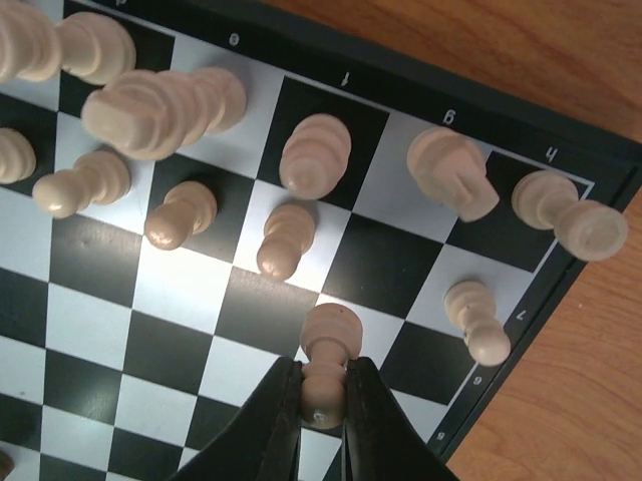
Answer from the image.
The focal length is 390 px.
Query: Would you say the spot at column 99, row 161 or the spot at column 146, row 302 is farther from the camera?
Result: The spot at column 146, row 302.
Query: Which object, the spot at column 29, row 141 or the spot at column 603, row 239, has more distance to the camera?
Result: It's the spot at column 29, row 141.
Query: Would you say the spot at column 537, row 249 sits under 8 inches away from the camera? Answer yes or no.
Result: yes
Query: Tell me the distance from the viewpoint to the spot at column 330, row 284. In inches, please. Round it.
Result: Approximately 5 inches.
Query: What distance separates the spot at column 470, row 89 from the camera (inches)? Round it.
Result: It's 4 inches away.
